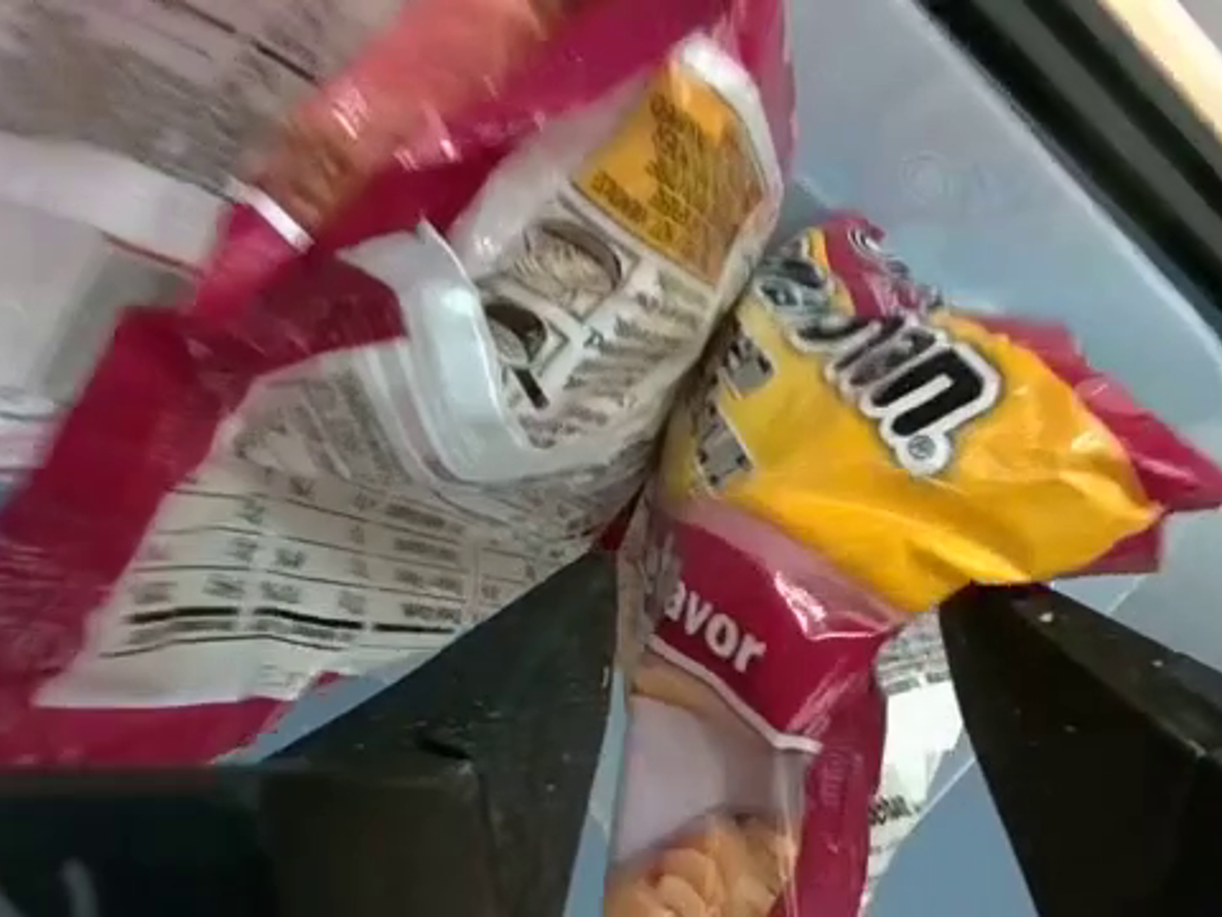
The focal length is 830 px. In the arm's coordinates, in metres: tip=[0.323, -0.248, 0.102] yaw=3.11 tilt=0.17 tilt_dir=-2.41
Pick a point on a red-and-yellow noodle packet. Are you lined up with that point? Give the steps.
Red-and-yellow noodle packet: pixel (933, 447)
Going straight down, the gripper lands at: (800, 593)
Error right in the picture ≈ 0.011 m
Error up in the picture ≈ 0.022 m
Picture right, in the arm's axes = (cos(yaw), sin(yaw)) = (cos(3.11), sin(3.11)) = (-1.000, 0.032)
Picture up, in the arm's axes = (-sin(yaw), cos(yaw)) = (-0.032, -1.000)
Move = error right · picture right + error up · picture up = 0.011 · (-1.000, 0.032) + 0.022 · (-0.032, -1.000) = (-0.012, -0.022) m
Target = tip + move = (0.323, -0.248) + (-0.012, -0.022) = (0.311, -0.270) m
Distance to move = √((-0.012)² + (-0.022)²) = 0.025 m
Lined up (within 0.02 m)? 0.025 ≥ 0.02, so no
